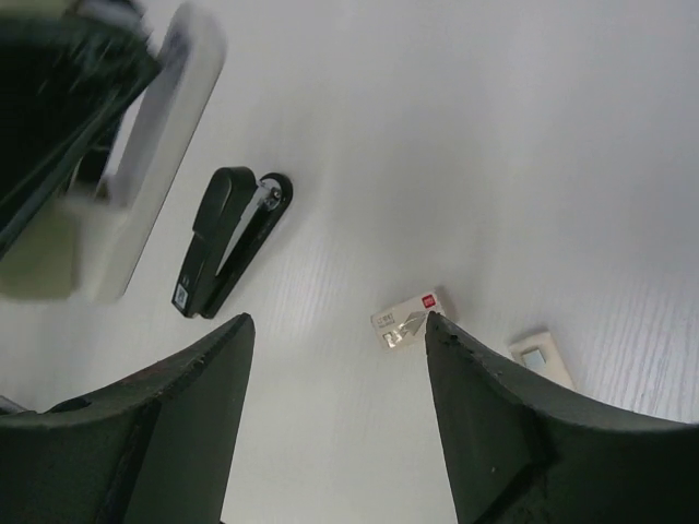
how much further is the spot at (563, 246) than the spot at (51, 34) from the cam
About 20.3 cm.
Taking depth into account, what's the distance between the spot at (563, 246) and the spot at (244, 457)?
About 32.0 cm.
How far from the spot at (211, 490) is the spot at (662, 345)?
About 28.0 cm.
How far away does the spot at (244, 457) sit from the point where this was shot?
About 38.5 cm.
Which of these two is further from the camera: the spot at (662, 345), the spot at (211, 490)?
The spot at (662, 345).
